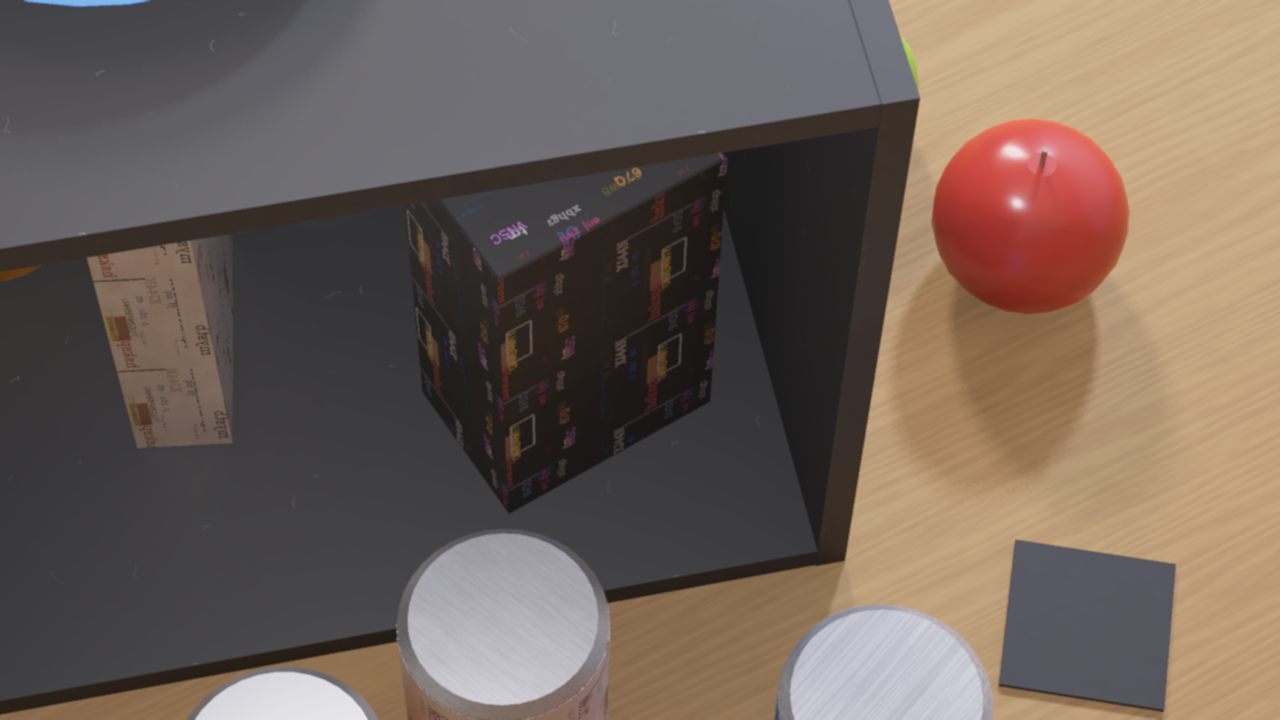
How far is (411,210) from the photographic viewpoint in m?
1.060

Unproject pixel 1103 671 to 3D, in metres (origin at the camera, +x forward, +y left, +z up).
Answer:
(1.130, -0.178, -0.120)

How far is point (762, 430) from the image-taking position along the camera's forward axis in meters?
1.173

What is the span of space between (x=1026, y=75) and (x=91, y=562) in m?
0.455

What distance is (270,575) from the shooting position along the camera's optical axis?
1136mm

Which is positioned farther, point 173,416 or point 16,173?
point 173,416

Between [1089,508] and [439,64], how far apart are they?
392 mm

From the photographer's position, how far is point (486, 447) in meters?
1.131

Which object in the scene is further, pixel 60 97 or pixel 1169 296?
pixel 1169 296

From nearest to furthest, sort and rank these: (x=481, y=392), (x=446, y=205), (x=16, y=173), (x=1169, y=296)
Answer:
(x=16, y=173) → (x=446, y=205) → (x=481, y=392) → (x=1169, y=296)

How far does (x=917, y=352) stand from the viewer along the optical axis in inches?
47.51

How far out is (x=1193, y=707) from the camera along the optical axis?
1.126 metres

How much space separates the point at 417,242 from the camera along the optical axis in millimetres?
1074

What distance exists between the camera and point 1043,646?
1135mm

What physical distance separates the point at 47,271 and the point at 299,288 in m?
0.104

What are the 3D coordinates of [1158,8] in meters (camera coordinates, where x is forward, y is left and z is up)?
(1.302, -0.230, 0.156)

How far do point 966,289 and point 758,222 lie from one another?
0.332 ft

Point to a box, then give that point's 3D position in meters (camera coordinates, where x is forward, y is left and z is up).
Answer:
[567,316], at (1.055, 0.026, 0.016)
